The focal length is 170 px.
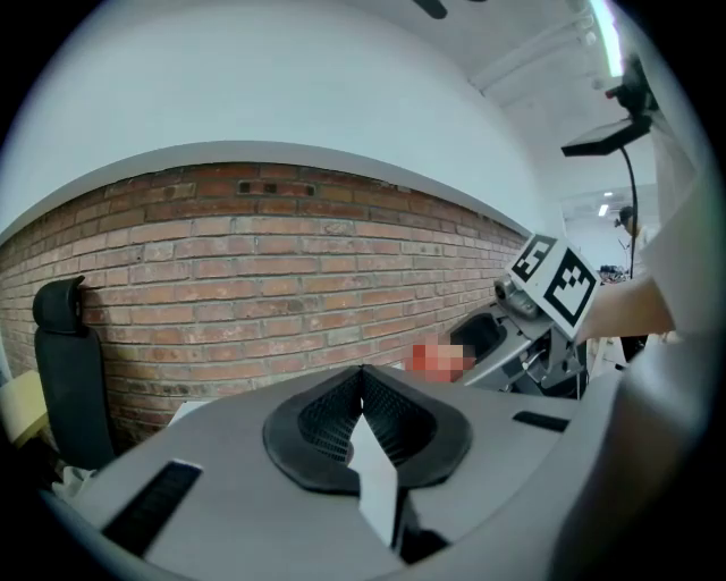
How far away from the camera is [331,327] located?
0.532 m

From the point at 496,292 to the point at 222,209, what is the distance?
0.627m

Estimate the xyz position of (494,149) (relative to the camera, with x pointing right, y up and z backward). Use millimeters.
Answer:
(908, 946, -795)

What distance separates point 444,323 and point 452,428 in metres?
0.810

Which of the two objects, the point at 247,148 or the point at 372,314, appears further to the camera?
the point at 372,314

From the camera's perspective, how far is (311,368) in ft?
1.660

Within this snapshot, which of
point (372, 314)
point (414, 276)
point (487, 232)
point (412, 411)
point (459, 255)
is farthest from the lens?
point (487, 232)

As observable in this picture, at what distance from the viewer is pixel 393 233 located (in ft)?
2.016

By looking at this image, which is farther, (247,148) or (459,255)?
(459,255)

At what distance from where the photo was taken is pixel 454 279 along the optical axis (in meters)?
0.779

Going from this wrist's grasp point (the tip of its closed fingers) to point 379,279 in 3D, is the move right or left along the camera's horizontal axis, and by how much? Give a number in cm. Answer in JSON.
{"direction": "right", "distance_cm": 5.7}

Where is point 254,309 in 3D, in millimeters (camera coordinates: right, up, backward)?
(-298, -61, -435)

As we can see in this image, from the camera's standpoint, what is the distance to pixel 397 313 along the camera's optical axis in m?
0.636

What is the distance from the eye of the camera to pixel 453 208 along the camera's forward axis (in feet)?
2.515

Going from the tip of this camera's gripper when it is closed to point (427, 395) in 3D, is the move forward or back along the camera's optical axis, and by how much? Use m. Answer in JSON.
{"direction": "back", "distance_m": 0.041}

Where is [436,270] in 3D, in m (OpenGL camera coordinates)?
(0.332, 0.075, -0.718)

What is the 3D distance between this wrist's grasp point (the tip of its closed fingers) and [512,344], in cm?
12.5

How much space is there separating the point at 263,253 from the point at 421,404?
503 mm

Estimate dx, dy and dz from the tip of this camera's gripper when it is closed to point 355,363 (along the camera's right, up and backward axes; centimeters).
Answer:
(-2.6, -21.4, -46.0)

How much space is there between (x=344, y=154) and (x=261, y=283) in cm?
41.8

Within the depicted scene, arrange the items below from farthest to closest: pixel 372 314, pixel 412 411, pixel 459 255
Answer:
1. pixel 459 255
2. pixel 372 314
3. pixel 412 411

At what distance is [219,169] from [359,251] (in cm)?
51.1

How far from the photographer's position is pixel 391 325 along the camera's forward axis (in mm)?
627

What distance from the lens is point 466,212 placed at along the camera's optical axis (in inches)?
32.35

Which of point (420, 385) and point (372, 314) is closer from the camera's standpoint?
point (420, 385)

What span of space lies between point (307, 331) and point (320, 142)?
0.525m

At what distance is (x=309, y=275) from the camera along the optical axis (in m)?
0.497
